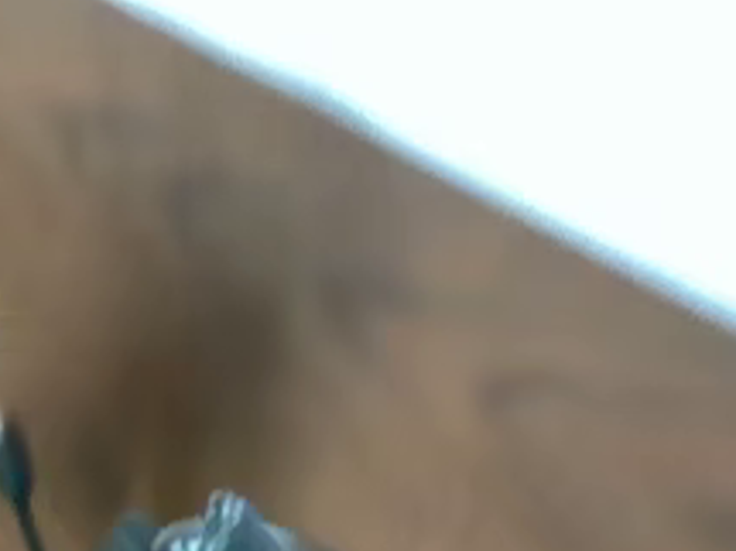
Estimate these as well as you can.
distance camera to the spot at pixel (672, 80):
19.8 in.
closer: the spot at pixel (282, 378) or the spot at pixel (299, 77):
The spot at pixel (282, 378).
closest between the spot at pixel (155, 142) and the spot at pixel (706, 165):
The spot at pixel (706, 165).
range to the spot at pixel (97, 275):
23.1 in.
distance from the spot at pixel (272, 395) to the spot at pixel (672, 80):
9.1 in.
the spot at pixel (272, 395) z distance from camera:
21.7 in.
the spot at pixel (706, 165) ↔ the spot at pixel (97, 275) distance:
11.9 in.
